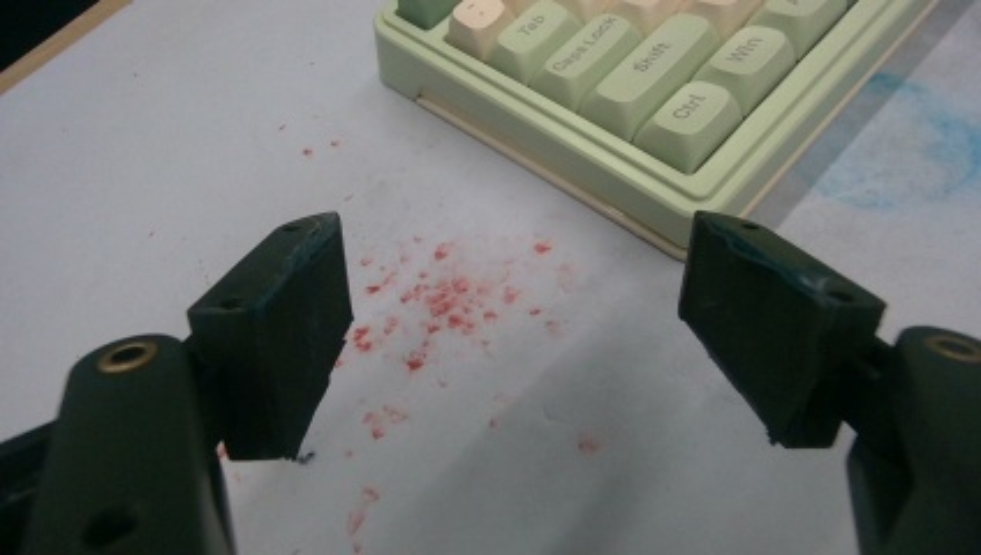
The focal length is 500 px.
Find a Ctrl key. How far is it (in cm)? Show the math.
Position in the image: (699, 116)
Edges: (659, 158), (726, 91)
Size in the image = sqrt((726 - 659)^2 + (158 - 91)^2) = 95 px
Real size: about 2.3 cm
Depth = focal length * real size / size in the image = 500 * 2.3 / 95 = 12.1 cm
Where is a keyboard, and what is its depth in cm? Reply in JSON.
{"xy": [658, 100], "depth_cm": 13.2}
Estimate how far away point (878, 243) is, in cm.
12.6
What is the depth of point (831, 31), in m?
0.13
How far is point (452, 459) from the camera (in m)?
0.13
